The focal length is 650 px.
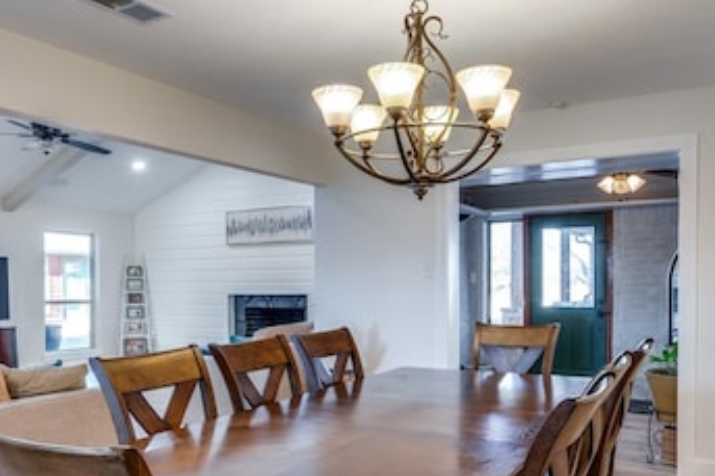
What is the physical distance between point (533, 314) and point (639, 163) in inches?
126

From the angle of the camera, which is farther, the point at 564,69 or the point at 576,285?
the point at 576,285

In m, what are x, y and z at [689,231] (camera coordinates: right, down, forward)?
(2.06, -0.03, 4.09)

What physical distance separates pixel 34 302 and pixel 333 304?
4.98 meters

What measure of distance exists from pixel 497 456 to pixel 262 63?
260 centimetres

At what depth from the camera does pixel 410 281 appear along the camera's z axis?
5028 millimetres

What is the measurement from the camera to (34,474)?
0.92 meters

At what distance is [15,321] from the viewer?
8050 millimetres

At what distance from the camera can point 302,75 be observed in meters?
3.78

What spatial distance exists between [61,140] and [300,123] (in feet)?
8.46

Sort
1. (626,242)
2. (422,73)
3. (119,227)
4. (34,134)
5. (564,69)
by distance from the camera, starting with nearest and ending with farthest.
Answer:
1. (422,73)
2. (564,69)
3. (34,134)
4. (626,242)
5. (119,227)

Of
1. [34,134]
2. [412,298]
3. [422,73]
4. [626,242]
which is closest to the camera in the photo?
[422,73]

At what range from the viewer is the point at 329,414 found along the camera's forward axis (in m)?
2.19

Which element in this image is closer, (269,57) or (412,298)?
(269,57)

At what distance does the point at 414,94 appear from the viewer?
240cm

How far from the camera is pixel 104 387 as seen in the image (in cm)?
186

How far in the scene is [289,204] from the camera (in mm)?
7911

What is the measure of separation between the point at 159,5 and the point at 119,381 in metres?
1.72

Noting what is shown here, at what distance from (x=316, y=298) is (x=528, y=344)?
241 cm

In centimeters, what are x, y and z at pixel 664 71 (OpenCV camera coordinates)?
(172, -92, 379)

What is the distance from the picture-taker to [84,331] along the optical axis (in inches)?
351

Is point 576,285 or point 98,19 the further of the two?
point 576,285

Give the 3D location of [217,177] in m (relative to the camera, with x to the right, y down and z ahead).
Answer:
(-1.87, -0.77, 8.67)
